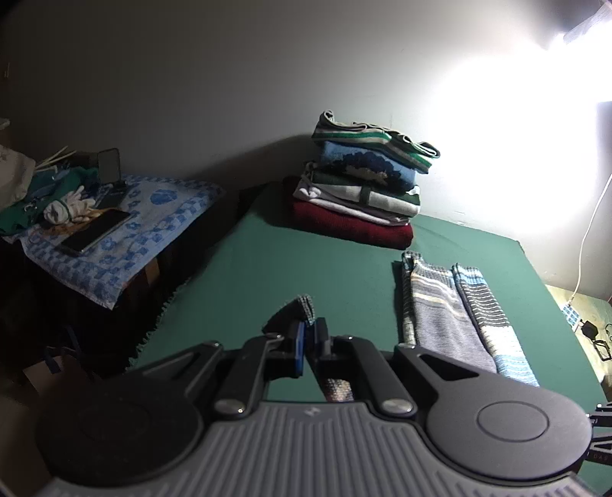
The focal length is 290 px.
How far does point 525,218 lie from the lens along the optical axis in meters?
0.740

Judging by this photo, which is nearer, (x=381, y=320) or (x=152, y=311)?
(x=381, y=320)

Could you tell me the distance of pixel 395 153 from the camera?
51.4 centimetres

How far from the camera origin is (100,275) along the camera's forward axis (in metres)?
0.373

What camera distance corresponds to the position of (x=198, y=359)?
79 millimetres

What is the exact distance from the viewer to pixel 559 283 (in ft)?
2.792

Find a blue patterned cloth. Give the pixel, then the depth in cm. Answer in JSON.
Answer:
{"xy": [126, 237], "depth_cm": 45.8}

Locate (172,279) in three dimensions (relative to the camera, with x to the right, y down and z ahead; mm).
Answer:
(-386, 66, 703)

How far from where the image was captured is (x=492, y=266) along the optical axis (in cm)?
60.7

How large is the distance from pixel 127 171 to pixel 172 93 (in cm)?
31.2

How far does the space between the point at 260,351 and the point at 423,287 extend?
39.1 cm

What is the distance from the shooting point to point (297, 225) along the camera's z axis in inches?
22.75

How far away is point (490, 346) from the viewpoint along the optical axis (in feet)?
1.195

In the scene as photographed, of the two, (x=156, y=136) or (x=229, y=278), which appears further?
(x=156, y=136)

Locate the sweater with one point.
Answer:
(302, 306)

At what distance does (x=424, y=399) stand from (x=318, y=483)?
0.124 ft

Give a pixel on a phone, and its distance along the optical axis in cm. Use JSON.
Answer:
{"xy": [96, 231], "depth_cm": 44.7}

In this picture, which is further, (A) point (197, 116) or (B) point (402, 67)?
(A) point (197, 116)

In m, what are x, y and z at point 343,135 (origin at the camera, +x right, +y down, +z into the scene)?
(0.053, -0.226, 0.511)

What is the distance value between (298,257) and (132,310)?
1.293ft
